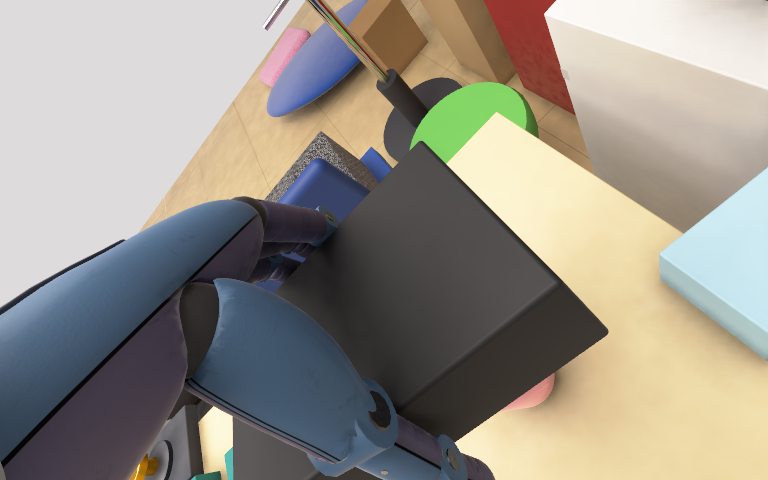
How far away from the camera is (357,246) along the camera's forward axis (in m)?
0.166

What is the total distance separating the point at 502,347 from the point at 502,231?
3.8 cm

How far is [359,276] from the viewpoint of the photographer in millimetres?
156

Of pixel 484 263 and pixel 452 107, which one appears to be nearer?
pixel 484 263

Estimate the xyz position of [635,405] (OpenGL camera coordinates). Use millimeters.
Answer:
(218, -143, -303)

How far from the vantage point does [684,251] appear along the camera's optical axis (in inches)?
9.94

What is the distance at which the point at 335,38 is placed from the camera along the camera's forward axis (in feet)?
6.969

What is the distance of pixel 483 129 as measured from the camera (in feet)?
1.610

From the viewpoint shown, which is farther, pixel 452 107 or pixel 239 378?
pixel 452 107

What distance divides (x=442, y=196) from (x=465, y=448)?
13.35 inches

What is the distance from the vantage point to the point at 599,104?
45.7cm

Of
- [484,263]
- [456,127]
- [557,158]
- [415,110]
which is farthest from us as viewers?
[415,110]

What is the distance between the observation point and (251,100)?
2.967 meters

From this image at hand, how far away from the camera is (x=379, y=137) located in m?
1.816

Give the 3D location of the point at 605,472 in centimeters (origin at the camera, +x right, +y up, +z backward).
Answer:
(19.0, -20.0, -30.0)

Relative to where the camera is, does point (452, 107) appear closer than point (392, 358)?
No

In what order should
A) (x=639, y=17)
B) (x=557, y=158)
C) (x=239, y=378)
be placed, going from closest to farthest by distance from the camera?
(x=239, y=378), (x=639, y=17), (x=557, y=158)

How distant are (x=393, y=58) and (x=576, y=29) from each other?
5.254 ft

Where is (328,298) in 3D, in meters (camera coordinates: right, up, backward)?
(-0.026, -0.027, -0.164)

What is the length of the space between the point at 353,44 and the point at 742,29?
3.837 ft

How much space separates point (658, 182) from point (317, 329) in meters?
0.593

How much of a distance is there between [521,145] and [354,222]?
13.80 inches

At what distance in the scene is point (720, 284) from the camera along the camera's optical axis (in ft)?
0.773
